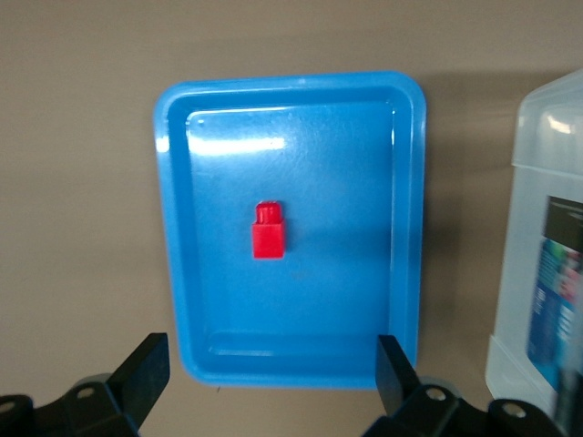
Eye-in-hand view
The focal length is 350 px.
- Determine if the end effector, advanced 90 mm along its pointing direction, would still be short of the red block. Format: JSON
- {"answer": true}
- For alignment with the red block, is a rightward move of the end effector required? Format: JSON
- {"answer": false}
